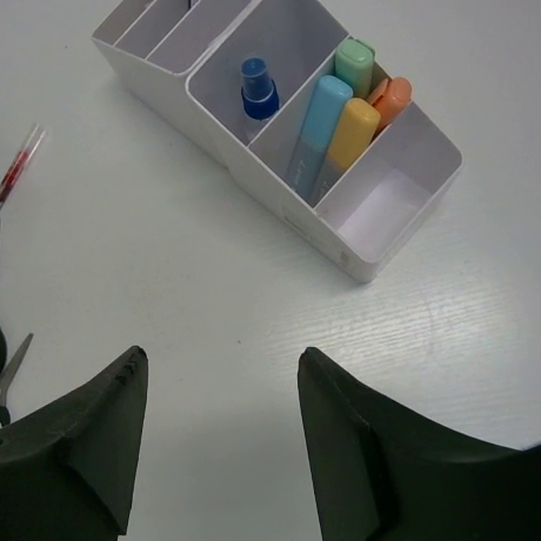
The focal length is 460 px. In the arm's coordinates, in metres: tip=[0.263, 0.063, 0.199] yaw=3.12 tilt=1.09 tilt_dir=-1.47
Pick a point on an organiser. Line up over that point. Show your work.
Organiser: pixel (177, 55)
Going straight down, the gripper lands at: (290, 379)
Offset right in the picture ≈ -0.055 m
Offset up in the picture ≈ 0.210 m
Picture right, in the arm's axes = (cos(yaw), sin(yaw)) = (cos(3.12), sin(3.12)) = (-1.000, 0.022)
Picture up, in the arm's axes = (-sin(yaw), cos(yaw)) = (-0.022, -1.000)
Move = offset right * picture right + offset up * picture up = -0.055 * (-1.000, 0.022) + 0.210 * (-0.022, -1.000) = (0.050, -0.211) m
New position = tip + move = (0.263, 0.063) + (0.050, -0.211) = (0.313, -0.148) m
Length of the move = sqrt(0.050^2 + (-0.211)^2) = 0.217 m
Lined up to begin with (within 0.02 m)? 0.217 >= 0.02, so no
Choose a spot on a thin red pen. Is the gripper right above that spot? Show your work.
Thin red pen: pixel (27, 152)
Going straight down, the gripper lands at: (290, 379)
Offset right in the picture ≈ -0.242 m
Offset up in the picture ≈ 0.220 m
Picture right, in the arm's axes = (cos(yaw), sin(yaw)) = (cos(3.12), sin(3.12)) = (-1.000, 0.022)
Picture up, in the arm's axes = (-sin(yaw), cos(yaw)) = (-0.022, -1.000)
Move = offset right * picture right + offset up * picture up = -0.242 * (-1.000, 0.022) + 0.220 * (-0.022, -1.000) = (0.237, -0.225) m
New position = tip + move = (0.263, 0.063) + (0.237, -0.225) = (0.500, -0.162) m
Length of the move = sqrt(0.237^2 + (-0.225)^2) = 0.327 m
Lined up (within 0.02 m)? 0.327 >= 0.02, so no
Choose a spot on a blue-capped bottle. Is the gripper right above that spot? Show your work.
Blue-capped bottle: pixel (260, 94)
Going straight down, the gripper lands at: (290, 379)
Offset right in the picture ≈ 0.001 m
Offset up in the picture ≈ 0.163 m
Picture right, in the arm's axes = (cos(yaw), sin(yaw)) = (cos(3.12), sin(3.12)) = (-1.000, 0.022)
Picture up, in the arm's axes = (-sin(yaw), cos(yaw)) = (-0.022, -1.000)
Move = offset right * picture right + offset up * picture up = 0.001 * (-1.000, 0.022) + 0.163 * (-0.022, -1.000) = (-0.005, -0.163) m
New position = tip + move = (0.263, 0.063) + (-0.005, -0.163) = (0.258, -0.100) m
Length of the move = sqrt((-0.005)^2 + (-0.163)^2) = 0.163 m
Lined up (within 0.02 m)? 0.163 >= 0.02, so no
